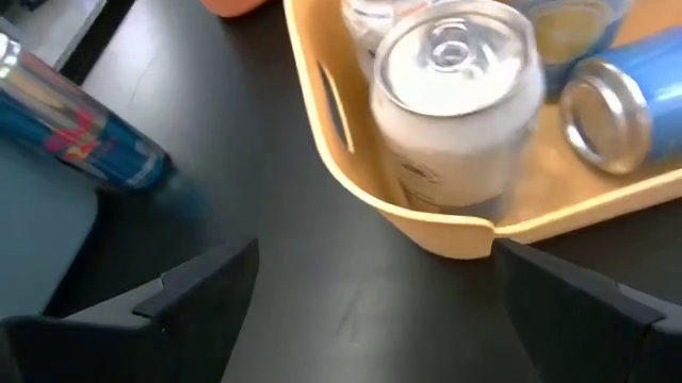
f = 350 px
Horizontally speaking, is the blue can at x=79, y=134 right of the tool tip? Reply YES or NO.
NO

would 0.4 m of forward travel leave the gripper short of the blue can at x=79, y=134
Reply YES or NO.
NO

